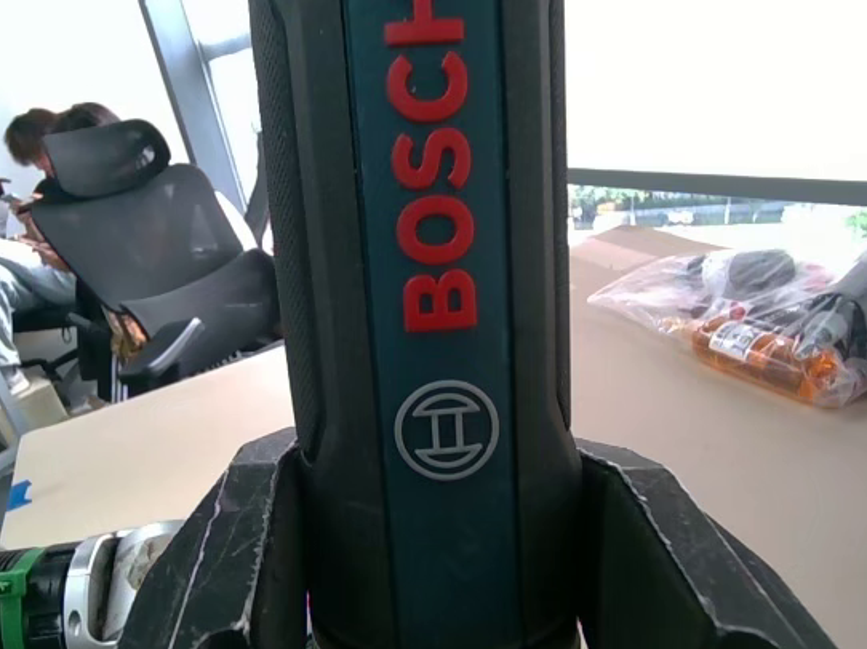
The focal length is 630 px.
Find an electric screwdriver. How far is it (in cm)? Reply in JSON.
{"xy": [413, 112], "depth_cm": 6.2}
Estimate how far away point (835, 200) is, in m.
0.698
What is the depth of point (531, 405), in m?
0.070
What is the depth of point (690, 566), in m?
0.060
